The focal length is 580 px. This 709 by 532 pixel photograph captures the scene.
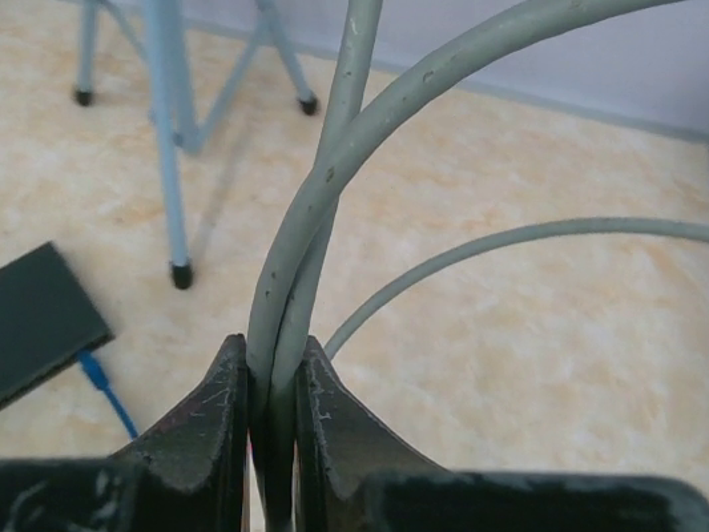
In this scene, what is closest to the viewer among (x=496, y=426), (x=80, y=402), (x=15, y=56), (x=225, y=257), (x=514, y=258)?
(x=80, y=402)

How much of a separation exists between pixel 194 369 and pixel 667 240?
46.0 centimetres

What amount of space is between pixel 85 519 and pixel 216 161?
21.59 inches

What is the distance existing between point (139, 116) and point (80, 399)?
0.294 metres

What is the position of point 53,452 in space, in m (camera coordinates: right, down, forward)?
(-0.223, 0.139, 0.403)

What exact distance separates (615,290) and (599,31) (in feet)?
0.860

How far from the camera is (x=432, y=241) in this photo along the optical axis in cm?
54.4

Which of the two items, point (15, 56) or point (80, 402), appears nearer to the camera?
point (80, 402)

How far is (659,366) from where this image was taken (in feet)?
1.687

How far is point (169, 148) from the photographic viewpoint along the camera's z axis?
39.5 centimetres

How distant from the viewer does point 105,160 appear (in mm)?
535

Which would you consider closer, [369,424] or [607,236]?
[369,424]

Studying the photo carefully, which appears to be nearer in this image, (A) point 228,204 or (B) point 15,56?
(A) point 228,204

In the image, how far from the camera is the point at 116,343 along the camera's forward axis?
1.478ft

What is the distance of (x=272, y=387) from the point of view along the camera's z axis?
11.8cm

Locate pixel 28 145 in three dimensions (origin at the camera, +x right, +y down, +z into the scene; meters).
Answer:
(-0.318, -0.118, 0.530)

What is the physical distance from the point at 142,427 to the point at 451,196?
0.351 m

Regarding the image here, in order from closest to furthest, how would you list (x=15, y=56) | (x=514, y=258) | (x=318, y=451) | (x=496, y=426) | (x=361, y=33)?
(x=318, y=451) < (x=361, y=33) < (x=496, y=426) < (x=514, y=258) < (x=15, y=56)

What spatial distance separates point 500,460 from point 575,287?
17.9 cm

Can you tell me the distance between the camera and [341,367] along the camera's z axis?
470mm

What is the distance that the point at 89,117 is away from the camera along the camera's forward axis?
557 mm

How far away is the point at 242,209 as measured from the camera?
53.1 cm

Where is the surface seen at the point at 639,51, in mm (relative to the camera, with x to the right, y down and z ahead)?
(285, -216, 609)
